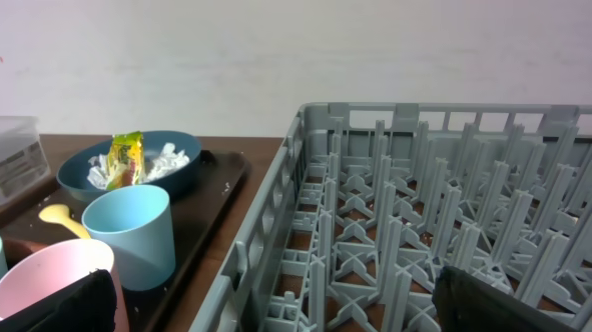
The separation between the fingertips and the spoon at (54, 214) measures 17.4 in.
